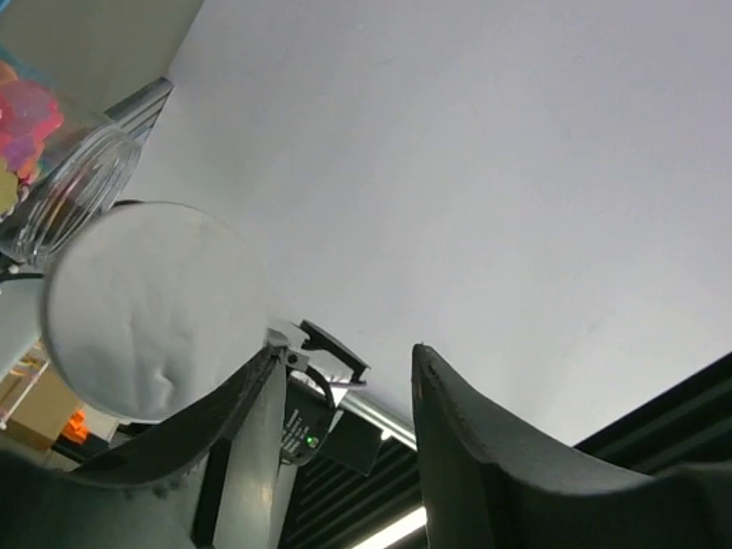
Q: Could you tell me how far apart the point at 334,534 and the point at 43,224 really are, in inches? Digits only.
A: 171.7
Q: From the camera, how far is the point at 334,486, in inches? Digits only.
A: 175.3
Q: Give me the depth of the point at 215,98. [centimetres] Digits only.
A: 76.0
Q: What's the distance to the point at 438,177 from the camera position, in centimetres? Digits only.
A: 78.9
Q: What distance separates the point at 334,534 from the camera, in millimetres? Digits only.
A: 4131
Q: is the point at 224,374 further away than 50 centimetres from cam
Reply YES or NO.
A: NO
